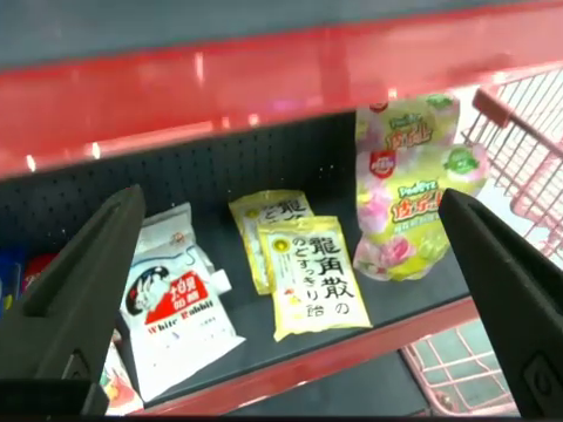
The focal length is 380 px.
How far into the scene is the red lip at 243,82, counting from the camera? I need it in cm. Tell me briefly.
Answer:
Close to 17.6 centimeters.
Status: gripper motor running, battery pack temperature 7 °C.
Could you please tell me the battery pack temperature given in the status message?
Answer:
It is 7 °C.
Tell which is farther away: the spot at 542,24 or the spot at 110,257. Tell me briefly.
Answer:
The spot at 542,24 is the more distant one.
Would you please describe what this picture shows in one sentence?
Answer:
A black two-fingered gripper is facing a dark shelf with red edges that holds several packets of sweets, with wire basket-like racks visible on the right.
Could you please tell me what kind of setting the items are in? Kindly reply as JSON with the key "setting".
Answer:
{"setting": "a dark store-style shelf with red edges"}
need distance the spot at 198,359 to the red lip at 243,82
I need it in cm. Tell me briefly.
Answer:
It comes to 39.5 centimeters.
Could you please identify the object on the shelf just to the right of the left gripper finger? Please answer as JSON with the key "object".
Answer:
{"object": "a white bag of White Rabbit candy"}
